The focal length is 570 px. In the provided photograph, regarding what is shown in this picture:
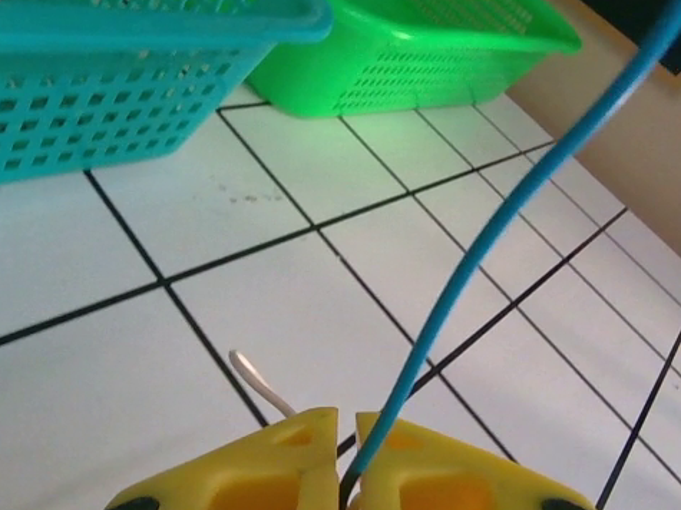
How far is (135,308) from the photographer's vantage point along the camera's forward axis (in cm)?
22.9

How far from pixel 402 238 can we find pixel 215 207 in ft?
0.395

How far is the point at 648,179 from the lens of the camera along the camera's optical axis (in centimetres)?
62.3

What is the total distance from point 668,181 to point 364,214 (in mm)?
434

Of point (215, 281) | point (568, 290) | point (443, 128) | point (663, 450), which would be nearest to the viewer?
point (215, 281)

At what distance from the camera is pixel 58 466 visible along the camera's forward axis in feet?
0.589

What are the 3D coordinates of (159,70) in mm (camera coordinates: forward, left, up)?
(215, 70, 71)

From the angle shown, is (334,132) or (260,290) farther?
(334,132)

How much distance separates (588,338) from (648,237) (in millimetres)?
235

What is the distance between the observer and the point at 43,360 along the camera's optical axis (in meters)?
0.198

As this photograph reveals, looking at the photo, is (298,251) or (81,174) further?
(298,251)

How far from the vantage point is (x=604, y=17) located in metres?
0.609

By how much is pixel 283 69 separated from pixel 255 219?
0.109 metres

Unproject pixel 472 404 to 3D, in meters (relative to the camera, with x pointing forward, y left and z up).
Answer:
(0.289, -0.066, -0.075)

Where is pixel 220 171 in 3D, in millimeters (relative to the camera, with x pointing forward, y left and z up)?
(308, 66, 46)

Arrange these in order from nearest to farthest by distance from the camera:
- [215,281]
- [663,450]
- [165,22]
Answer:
1. [165,22]
2. [215,281]
3. [663,450]

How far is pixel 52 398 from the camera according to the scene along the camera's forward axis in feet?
0.627

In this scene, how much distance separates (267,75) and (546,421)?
0.862ft

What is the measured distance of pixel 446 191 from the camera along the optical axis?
16.41 inches

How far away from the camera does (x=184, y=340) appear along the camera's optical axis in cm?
23.1

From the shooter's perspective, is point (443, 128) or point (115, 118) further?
point (443, 128)

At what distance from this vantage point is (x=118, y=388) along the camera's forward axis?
8.07 inches
